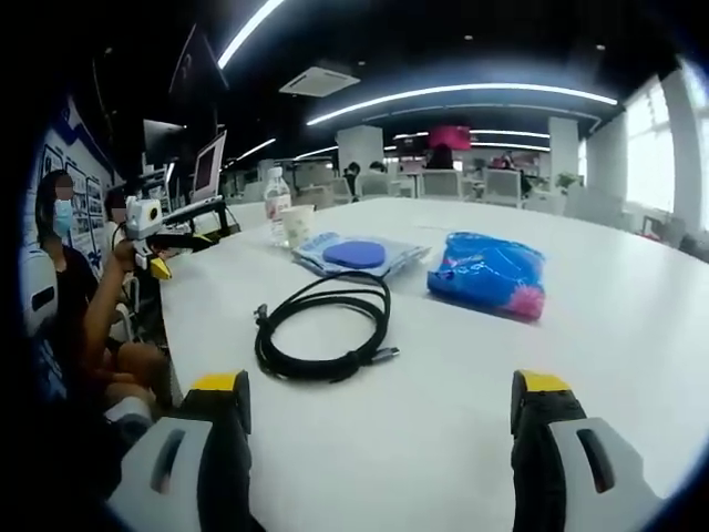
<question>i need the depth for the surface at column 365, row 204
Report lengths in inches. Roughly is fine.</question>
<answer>41 inches, roughly.</answer>
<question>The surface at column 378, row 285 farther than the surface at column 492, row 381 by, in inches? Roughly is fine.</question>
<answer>Roughly 6 inches.</answer>
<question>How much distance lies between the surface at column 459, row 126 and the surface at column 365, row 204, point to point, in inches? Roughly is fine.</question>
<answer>~105 inches</answer>
